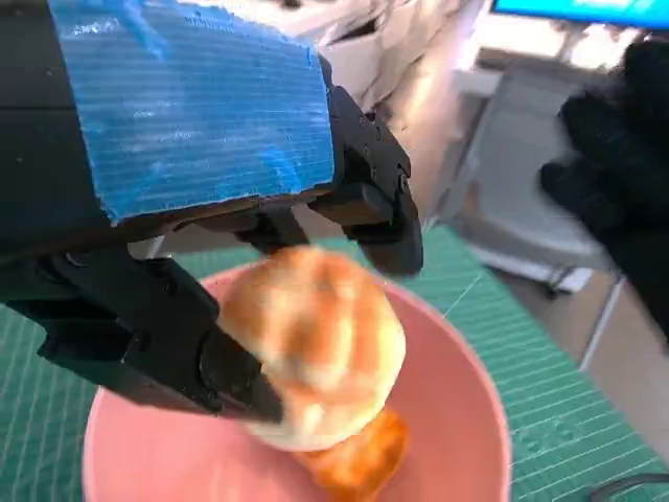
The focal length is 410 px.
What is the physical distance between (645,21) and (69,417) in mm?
1293

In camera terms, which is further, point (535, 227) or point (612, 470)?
point (535, 227)

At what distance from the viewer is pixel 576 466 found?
0.29 metres

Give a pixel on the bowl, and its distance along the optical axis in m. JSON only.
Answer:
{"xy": [460, 409], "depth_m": 0.239}

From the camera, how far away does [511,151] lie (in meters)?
0.90

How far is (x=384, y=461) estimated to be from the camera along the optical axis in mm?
241

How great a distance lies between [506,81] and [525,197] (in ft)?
0.88

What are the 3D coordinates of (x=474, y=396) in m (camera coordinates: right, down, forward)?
(0.081, 0.082, 0.234)

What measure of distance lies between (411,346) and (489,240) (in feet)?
2.83

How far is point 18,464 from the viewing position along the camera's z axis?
249mm

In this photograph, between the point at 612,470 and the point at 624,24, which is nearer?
the point at 612,470

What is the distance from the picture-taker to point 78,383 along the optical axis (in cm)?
29.6

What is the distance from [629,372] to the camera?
1.09 metres

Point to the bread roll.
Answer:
[315, 357]

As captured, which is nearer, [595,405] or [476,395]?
[476,395]

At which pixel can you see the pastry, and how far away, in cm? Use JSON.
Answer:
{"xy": [361, 464], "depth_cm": 23.2}

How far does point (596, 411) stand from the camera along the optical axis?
0.33 metres

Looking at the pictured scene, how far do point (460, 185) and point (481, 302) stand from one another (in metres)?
0.64

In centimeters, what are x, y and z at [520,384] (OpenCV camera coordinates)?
(15.6, 10.9, 34.1)

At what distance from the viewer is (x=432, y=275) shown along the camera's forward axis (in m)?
0.44
